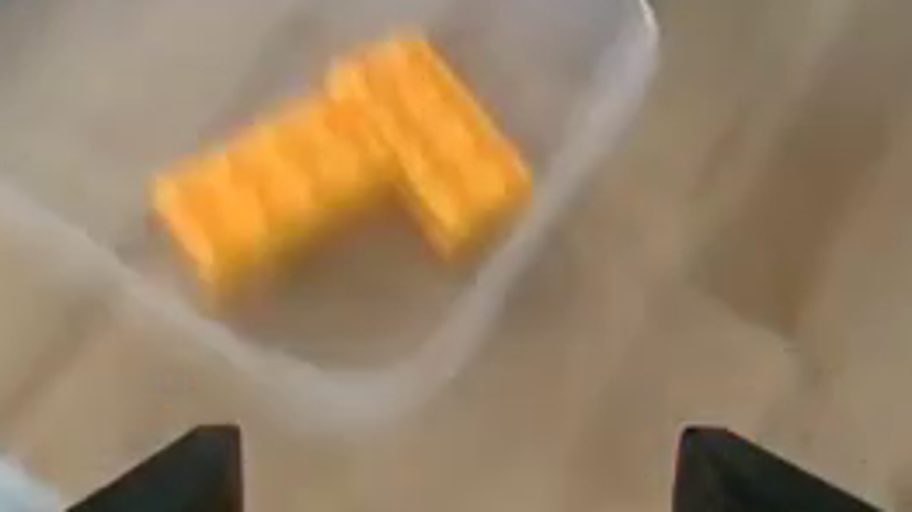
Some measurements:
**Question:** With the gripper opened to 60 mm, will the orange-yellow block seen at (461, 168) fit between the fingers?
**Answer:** Yes.

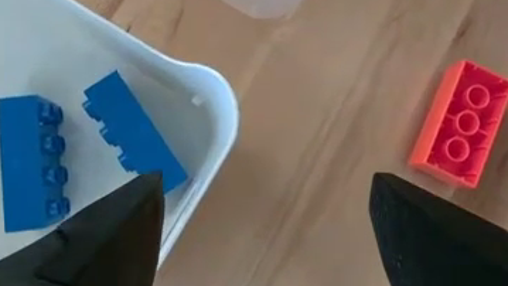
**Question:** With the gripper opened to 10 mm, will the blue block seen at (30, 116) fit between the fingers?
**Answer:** No.

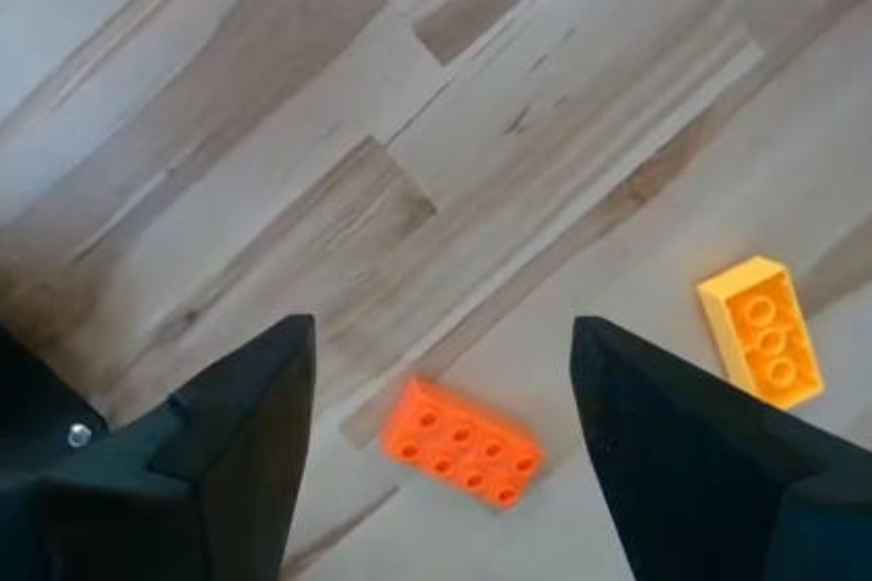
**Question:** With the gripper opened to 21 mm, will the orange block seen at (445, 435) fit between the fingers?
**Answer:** No.

